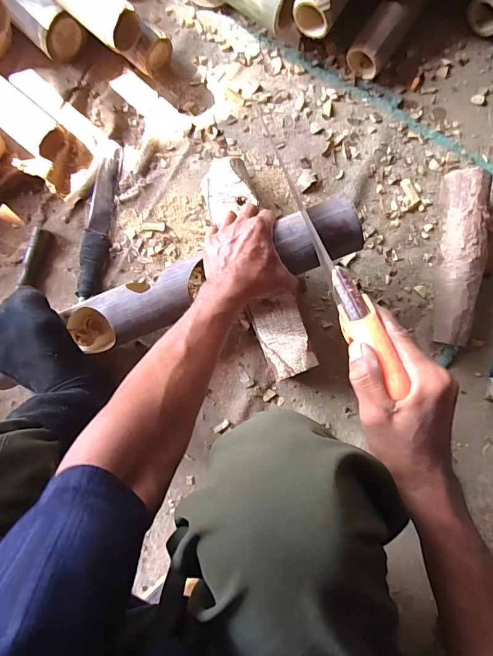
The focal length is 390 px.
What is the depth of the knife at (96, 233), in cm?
61.4
